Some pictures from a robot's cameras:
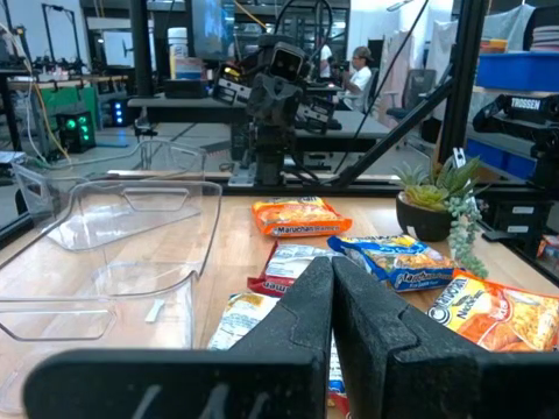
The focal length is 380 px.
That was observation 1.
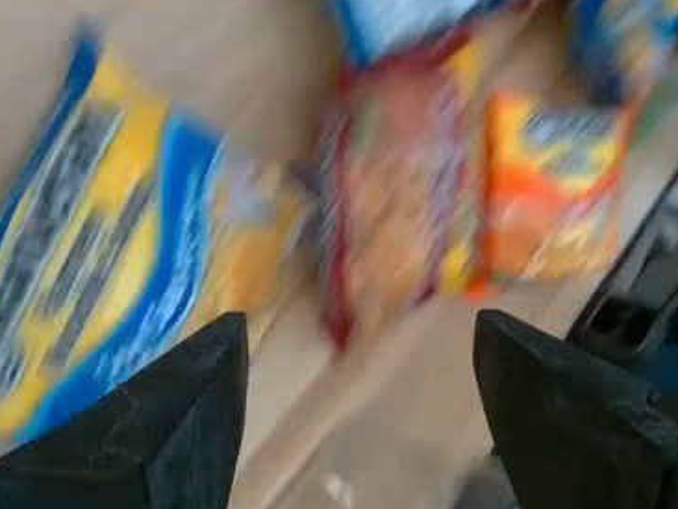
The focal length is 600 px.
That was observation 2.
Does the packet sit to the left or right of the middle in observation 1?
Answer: right
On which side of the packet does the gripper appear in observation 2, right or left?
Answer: left
